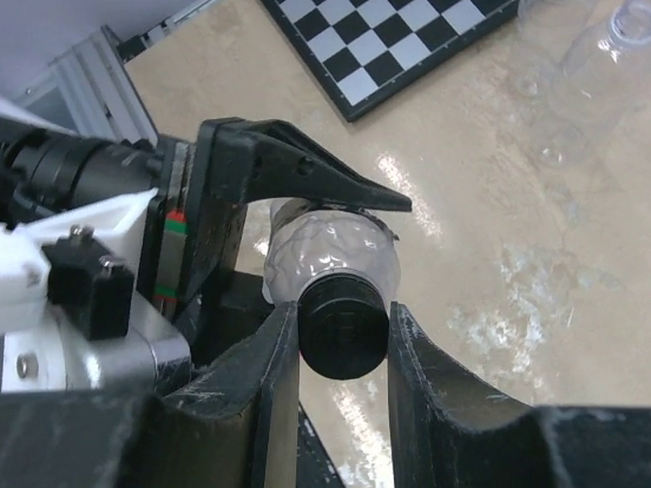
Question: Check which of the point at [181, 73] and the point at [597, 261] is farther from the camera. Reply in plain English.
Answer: My answer is the point at [181, 73].

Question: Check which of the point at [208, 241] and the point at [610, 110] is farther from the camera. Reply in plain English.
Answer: My answer is the point at [610, 110].

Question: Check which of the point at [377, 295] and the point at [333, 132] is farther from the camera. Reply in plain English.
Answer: My answer is the point at [333, 132].

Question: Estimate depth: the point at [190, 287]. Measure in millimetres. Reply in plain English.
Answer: It's about 159 mm away.

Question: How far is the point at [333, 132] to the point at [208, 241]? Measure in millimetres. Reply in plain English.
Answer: Estimated: 402 mm.

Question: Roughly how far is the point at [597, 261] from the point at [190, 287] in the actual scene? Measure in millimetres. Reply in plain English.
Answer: About 426 mm.

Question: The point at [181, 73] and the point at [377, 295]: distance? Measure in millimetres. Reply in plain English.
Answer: It comes to 566 mm.

